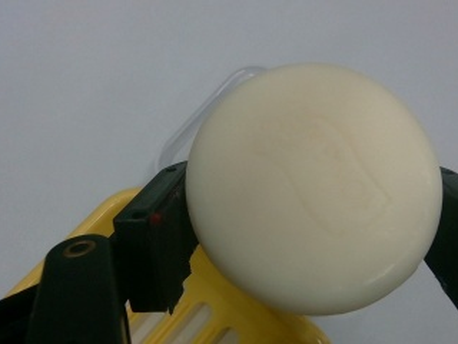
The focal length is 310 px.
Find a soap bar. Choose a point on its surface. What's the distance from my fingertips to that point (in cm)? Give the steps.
Where the fingertips would meet: at (302, 192), depth ≈ 11.4 cm
Soap bar: at (315, 188), depth ≈ 6.9 cm
Ahead = object depth - fingertip depth = 6.9 - 11.4 = -4.5 cm
Right of the fingertips ≈ -0.1 cm
Down from the fingertips ≈ -0.4 cm
Distance = √(ahead² + right² + down²) = √((-4.5)² + (-0.1)² + (-0.4)²) = 4.5 cm
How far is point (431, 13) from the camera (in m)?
0.224
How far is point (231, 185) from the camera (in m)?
0.071
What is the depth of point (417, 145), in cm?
7.3
